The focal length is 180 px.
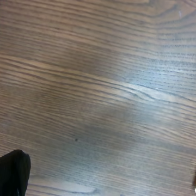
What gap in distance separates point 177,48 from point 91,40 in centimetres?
12.1

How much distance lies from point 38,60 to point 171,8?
200 mm

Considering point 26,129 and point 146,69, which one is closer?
point 146,69

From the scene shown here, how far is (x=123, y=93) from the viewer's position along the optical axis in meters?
0.25

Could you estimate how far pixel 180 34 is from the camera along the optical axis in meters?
0.24

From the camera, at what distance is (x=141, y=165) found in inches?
10.01

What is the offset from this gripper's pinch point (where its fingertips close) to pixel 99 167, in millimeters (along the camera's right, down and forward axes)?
(-4, 69, 165)

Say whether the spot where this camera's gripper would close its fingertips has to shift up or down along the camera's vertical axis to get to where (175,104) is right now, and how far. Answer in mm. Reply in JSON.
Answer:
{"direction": "up", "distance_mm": 25}

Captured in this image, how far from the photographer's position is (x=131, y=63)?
247 millimetres

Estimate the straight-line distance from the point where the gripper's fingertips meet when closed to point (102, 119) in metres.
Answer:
0.16

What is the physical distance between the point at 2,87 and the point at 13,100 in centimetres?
2.5

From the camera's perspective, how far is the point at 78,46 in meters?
0.25

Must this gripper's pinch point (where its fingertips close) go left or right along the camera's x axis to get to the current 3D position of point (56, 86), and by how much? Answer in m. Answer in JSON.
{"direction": "left", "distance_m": 0.065}

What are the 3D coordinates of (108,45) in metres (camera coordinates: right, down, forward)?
(0.015, -0.074, 0.248)

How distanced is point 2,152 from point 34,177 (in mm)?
60

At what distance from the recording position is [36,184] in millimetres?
270

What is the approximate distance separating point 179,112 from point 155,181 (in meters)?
0.11

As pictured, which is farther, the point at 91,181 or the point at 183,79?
the point at 91,181

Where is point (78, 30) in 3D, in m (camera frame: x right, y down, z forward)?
(-0.027, -0.095, 0.250)

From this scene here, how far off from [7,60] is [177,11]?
249mm

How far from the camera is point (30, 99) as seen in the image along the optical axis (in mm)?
262

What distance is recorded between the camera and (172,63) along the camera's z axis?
241 mm

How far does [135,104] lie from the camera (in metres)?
0.25

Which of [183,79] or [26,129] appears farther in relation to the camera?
[26,129]

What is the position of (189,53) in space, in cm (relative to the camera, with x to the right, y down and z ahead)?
(12.9, -6.2, 23.8)
